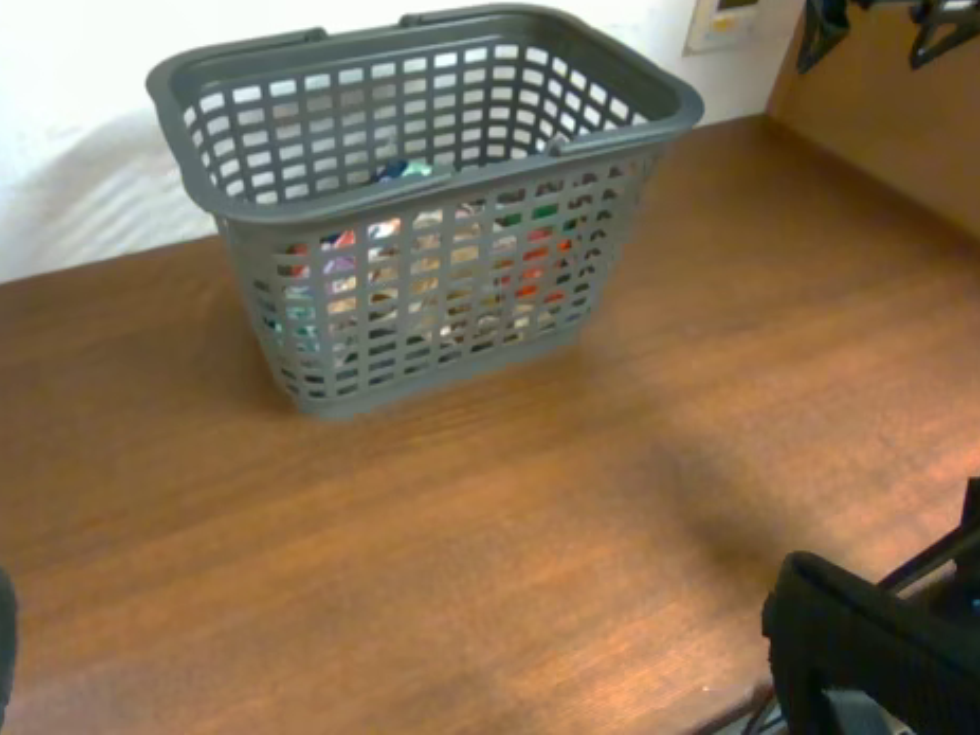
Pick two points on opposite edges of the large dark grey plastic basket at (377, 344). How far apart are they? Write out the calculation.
Actual size ≈ 36.7 cm
Opposite edges: (400, 21), (512, 361)
Apparent size = √((512 - 400)² + (361 - 21)²) = 358 px
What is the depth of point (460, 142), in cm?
80.6
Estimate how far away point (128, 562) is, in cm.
57.1
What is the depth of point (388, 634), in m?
0.531
